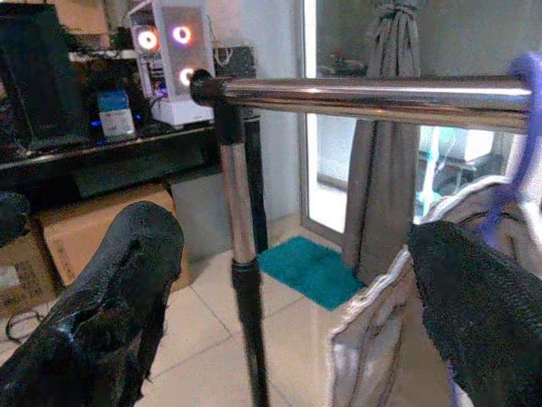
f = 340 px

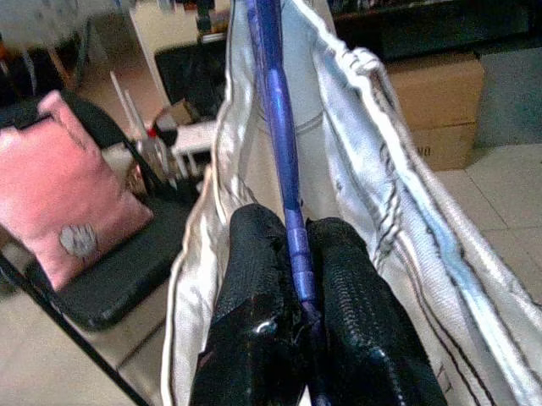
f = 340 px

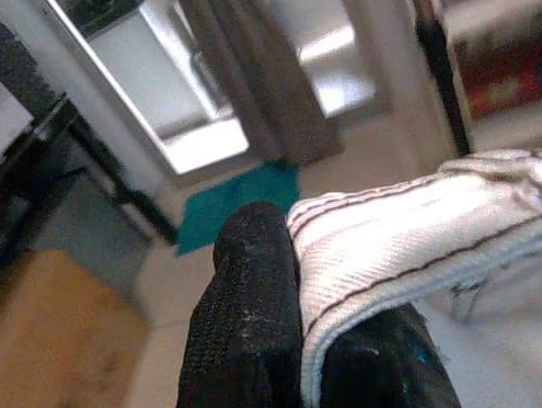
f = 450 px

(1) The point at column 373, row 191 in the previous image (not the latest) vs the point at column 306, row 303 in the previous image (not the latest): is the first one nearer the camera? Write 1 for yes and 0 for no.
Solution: 0
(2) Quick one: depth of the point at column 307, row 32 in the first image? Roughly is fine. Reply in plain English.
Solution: Along the camera's viewing axis, the point at column 307, row 32 in the first image is 144 cm out.
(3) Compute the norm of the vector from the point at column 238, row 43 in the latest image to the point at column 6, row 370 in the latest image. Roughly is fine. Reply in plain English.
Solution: The 3D distance between the point at column 238, row 43 in the latest image and the point at column 6, row 370 in the latest image comes to 97 cm.
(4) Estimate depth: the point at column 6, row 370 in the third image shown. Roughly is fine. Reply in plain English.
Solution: The camera depth at the point at column 6, row 370 in the third image shown is 91 cm.
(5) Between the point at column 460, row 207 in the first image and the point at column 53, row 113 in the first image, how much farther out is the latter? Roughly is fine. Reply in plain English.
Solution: The point at column 53, row 113 in the first image sits deeper in the scene than the point at column 460, row 207 in the first image, by 83 cm.
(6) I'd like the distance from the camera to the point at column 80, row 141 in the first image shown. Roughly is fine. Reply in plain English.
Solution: The camera sees the point at column 80, row 141 in the first image shown at a depth of 109 cm.
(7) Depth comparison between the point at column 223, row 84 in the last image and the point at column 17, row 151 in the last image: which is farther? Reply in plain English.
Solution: Of the point at column 223, row 84 in the last image and the point at column 17, row 151 in the last image, the one with the larger depth is the point at column 223, row 84 in the last image.
